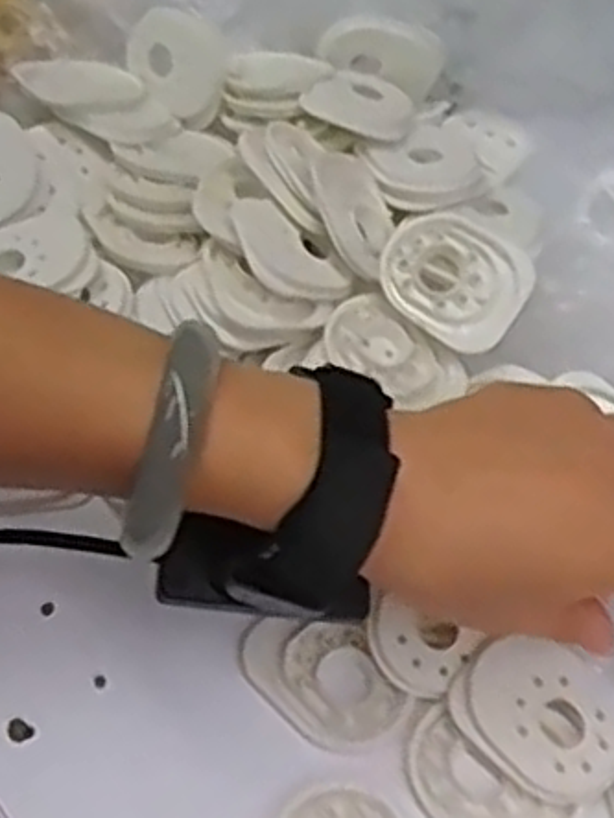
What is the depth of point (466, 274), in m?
0.457
